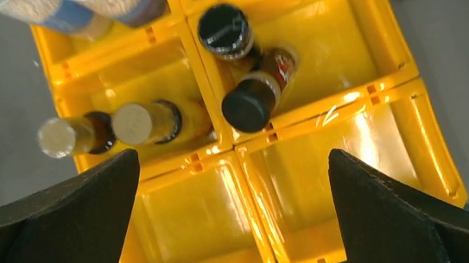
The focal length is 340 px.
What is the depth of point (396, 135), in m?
0.34
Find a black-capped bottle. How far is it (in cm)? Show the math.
Position in the image: (248, 106)
Opposite edges: (246, 75), (277, 104)
Span in the image = √((277 - 246)² + (104 - 75)²) = 42 px
Real span ≈ 3.5 cm
Distance from the camera = focal length × real span / span in the image = 340 × 3.5 / 42 = 28.3 cm
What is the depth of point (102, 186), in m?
0.11
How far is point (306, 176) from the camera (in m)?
0.35
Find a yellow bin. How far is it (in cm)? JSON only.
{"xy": [390, 130], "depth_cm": 34.2}
